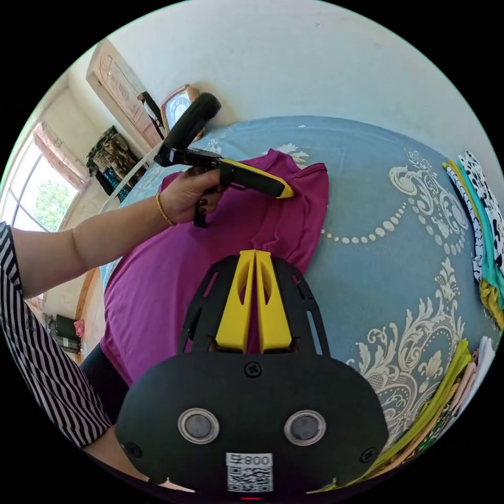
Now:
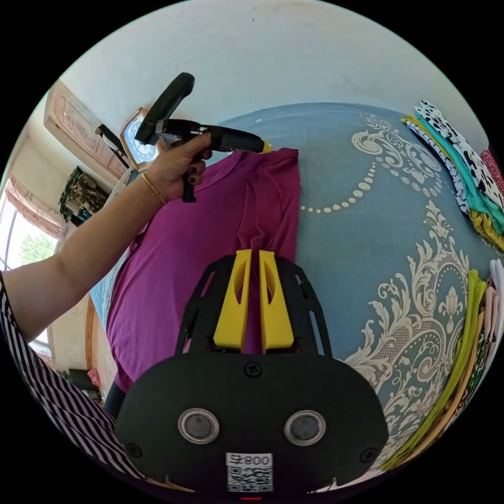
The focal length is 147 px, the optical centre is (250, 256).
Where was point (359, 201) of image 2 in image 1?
[379, 240]
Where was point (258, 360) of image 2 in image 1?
on the gripper
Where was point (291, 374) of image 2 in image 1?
on the gripper
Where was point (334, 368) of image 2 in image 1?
on the gripper
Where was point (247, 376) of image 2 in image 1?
on the gripper
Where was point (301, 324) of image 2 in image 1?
on the gripper
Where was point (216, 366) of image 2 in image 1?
on the gripper
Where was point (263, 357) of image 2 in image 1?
on the gripper
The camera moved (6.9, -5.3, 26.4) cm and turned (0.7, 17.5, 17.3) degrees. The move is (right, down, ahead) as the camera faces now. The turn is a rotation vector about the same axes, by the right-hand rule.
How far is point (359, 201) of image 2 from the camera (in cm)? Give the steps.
Same point in image 1: (379, 240)
Lens distortion: too large to triangulate
Estimated depth: about 17.5 cm
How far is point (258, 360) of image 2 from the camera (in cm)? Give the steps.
Same point in image 1: it moves with the camera, so can't triangulate
Estimated depth: about 4.8 cm
